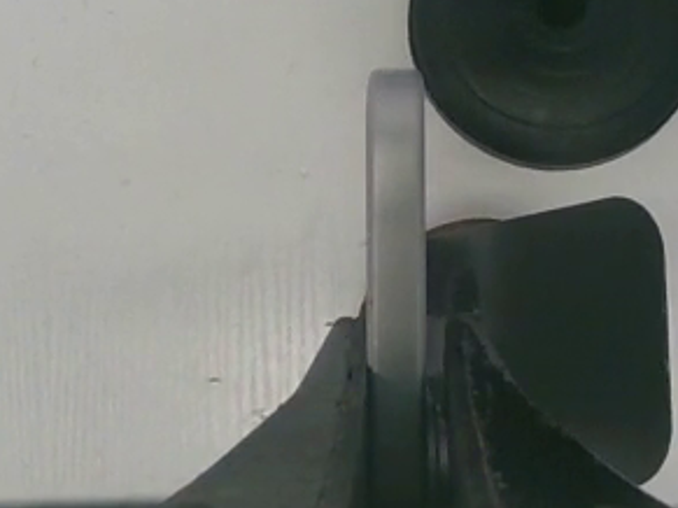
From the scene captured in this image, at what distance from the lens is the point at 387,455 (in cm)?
11.4

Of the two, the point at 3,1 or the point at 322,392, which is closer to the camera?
the point at 322,392

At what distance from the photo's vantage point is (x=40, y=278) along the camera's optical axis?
0.355 meters

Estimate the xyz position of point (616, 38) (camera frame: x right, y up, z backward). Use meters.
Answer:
(0.102, 0.079, -0.324)

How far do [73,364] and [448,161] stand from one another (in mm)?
160

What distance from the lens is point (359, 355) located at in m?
0.126

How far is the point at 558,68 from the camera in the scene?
1.069ft

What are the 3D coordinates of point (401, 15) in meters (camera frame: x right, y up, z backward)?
(0.025, 0.092, -0.349)

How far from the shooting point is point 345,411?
106 millimetres

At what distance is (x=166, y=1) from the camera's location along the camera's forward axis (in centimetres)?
36.1

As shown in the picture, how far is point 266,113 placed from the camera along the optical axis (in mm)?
351

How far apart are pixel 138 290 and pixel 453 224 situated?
121mm

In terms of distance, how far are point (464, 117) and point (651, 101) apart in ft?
0.225

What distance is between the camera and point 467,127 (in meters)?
0.334

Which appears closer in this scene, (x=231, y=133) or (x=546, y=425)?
(x=546, y=425)

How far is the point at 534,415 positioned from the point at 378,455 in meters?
0.022

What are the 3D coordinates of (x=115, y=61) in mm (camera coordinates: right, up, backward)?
(-86, 75, -361)

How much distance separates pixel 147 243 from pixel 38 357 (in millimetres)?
59

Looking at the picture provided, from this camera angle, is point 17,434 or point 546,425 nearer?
point 546,425

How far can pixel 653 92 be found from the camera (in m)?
0.324

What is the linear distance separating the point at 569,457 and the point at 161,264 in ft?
0.906
